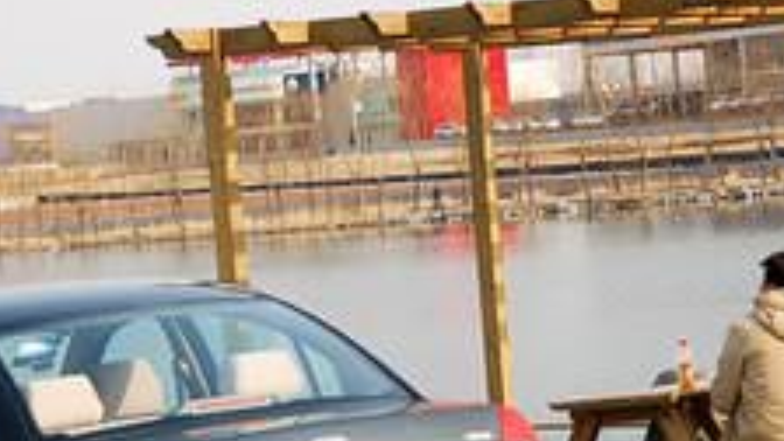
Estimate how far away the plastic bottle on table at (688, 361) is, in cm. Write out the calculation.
Edge pixels: (680, 337), (694, 390)
Real span ≈ 25.6 cm
Span in pixels = √((694 - 680)² + (390 - 337)²) = 55 px
Focal length ≈ 2980 px
Distance from the camera = focal length × real span / span in pixels = 2980 × 25.6 / 55 = 1387.1 cm
